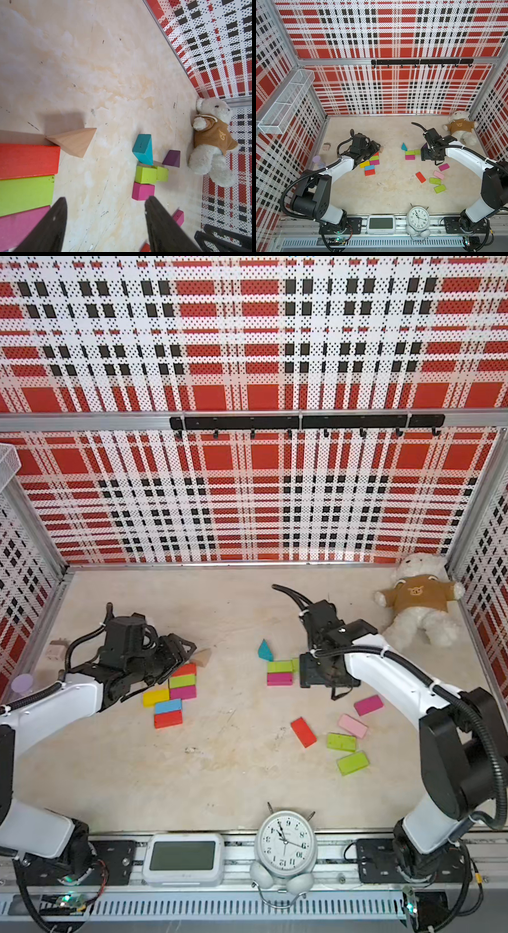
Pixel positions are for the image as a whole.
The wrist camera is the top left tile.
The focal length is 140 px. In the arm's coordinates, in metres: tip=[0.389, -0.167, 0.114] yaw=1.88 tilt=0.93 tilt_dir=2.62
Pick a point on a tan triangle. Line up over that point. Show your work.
Tan triangle: at (75, 141)
Spot straight below the gripper: (51, 180)
Offset right in the picture ≈ 0.019 m
Offset up in the picture ≈ 0.039 m
Picture right, in the arm's axes = (cos(yaw), sin(yaw)) = (cos(1.88), sin(1.88)) = (-0.304, 0.953)
Picture up, in the arm's axes = (-sin(yaw), cos(yaw)) = (-0.953, -0.304)
Move = offset right * picture right + offset up * picture up = 0.019 * (-0.304, 0.953) + 0.039 * (-0.953, -0.304) = (-0.043, 0.006) m
Target = tip + move = (0.389, -0.167) + (-0.043, 0.006) = (0.346, -0.161) m
Length of the move = sqrt((-0.043)^2 + 0.006^2) = 0.043 m
Lined up before the move (within 0.02 m)? 0.043 >= 0.02, so no
